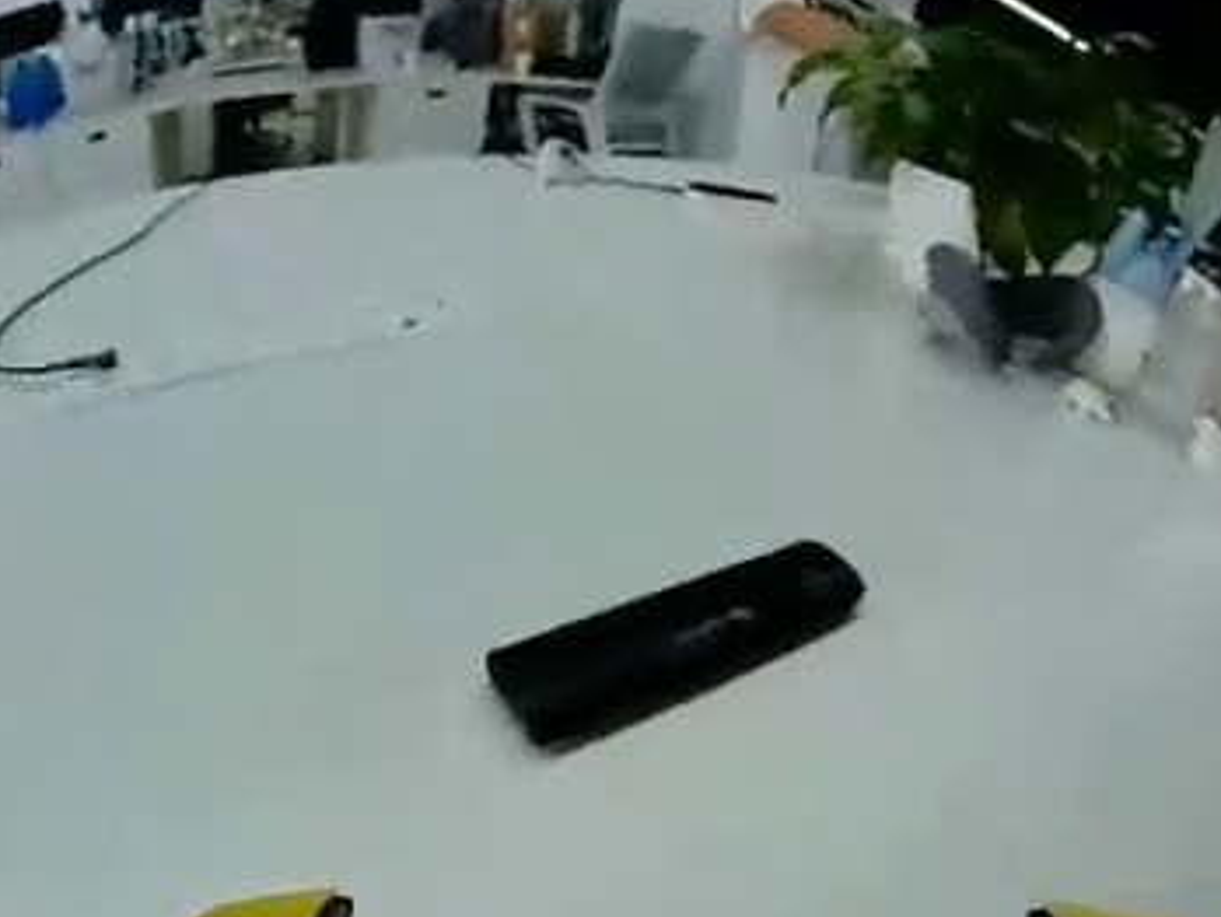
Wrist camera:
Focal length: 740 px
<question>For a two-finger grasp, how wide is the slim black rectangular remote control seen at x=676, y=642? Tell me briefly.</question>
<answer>Maybe 3.9 cm.</answer>
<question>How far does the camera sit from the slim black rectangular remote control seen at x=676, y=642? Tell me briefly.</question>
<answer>Around 25.0 cm.</answer>
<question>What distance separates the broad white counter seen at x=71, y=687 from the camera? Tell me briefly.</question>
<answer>It's about 18.4 cm away.</answer>
